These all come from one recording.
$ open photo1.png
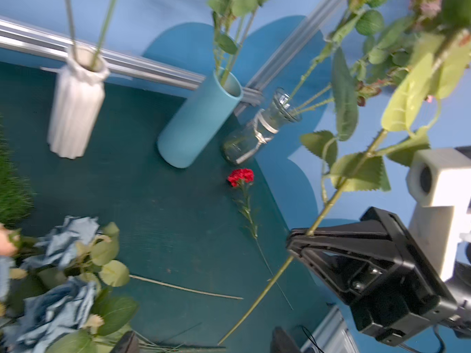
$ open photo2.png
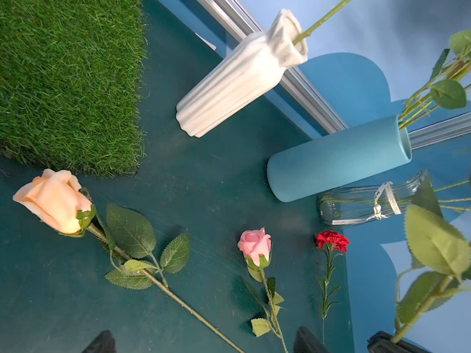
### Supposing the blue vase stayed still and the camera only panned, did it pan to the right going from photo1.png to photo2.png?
no

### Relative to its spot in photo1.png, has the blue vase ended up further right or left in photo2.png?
right

